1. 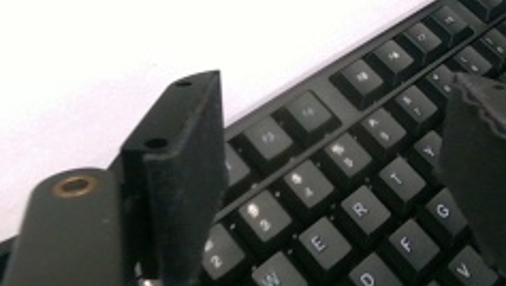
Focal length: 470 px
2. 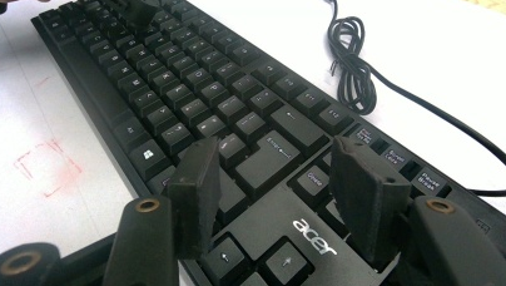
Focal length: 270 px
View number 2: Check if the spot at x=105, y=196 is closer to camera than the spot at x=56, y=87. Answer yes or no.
Yes

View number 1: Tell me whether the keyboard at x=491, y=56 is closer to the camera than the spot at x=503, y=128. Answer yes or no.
No

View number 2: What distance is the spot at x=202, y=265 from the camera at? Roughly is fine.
I'd say 121 mm.

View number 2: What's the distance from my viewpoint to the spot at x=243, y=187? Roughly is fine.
That's 142 mm.

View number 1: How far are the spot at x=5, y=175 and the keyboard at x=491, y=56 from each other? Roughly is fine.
I get 197 mm.

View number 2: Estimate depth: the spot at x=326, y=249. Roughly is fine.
The depth is 122 mm.

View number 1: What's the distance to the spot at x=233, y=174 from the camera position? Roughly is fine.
I'd estimate 156 mm.

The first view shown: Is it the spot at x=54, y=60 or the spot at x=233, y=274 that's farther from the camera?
The spot at x=54, y=60, it's more distant.

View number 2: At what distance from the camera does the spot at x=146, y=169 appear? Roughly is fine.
About 148 mm from the camera.

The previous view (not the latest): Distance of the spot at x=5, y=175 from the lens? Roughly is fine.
Roughly 173 mm from the viewpoint.

